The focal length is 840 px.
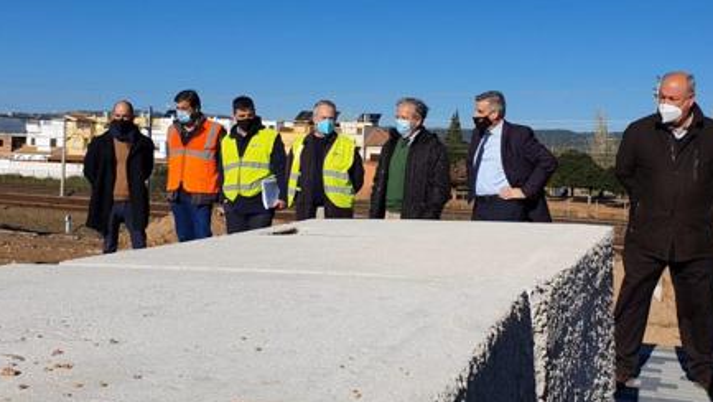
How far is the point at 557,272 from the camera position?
8.25 ft

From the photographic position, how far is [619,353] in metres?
5.15

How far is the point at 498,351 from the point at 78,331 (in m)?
0.88

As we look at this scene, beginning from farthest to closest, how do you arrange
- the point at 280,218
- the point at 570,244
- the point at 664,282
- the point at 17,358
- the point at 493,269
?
the point at 280,218, the point at 664,282, the point at 570,244, the point at 493,269, the point at 17,358

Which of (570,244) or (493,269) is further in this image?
(570,244)

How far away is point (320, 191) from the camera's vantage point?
7.34 meters

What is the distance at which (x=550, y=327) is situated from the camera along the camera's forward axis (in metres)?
2.40

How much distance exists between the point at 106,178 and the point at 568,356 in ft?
19.9

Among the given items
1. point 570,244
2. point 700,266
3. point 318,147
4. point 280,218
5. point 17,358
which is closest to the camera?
point 17,358

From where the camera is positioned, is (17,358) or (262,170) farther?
(262,170)

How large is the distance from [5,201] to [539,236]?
27.9 metres

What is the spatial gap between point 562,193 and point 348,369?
170 feet

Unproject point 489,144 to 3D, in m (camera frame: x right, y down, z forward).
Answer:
(1.00, -0.42, 6.22)

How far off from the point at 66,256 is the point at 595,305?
468 inches

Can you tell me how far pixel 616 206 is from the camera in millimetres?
41967

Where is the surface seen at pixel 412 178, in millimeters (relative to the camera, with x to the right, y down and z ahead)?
(450, -179, 6707)

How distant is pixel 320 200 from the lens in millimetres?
7386

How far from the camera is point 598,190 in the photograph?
146 ft

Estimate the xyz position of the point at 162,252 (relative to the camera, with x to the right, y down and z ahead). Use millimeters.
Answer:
(-675, 179, 2967)

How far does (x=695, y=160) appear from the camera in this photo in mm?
4826

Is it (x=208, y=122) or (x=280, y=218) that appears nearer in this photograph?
(x=208, y=122)

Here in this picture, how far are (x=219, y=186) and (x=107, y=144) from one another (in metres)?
1.21

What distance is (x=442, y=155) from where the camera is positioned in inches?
264
